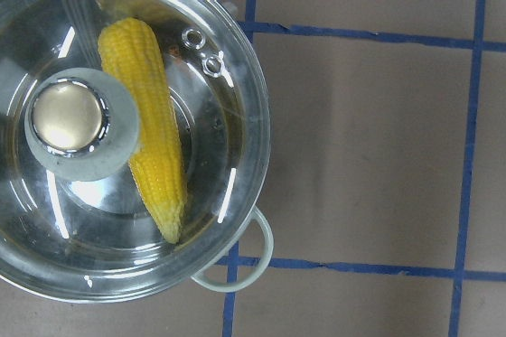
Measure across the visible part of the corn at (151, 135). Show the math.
True span ≈ 17.3 cm
Opposite edges: (120, 20), (179, 235)
Span in pixels = sqrt((179 - 120)^2 + (235 - 20)^2) = 223 px
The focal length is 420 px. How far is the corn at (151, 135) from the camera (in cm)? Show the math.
Depth = focal length * true span / span in pixels = 420 * 17.3 / 223 = 32.6 cm
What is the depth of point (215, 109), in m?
0.350
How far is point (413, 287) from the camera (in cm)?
43.8
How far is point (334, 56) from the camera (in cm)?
42.5
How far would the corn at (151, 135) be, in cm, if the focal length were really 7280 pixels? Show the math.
Depth = focal length * true span / span in pixels = 7280 * 17.3 / 223 = 564.8 cm
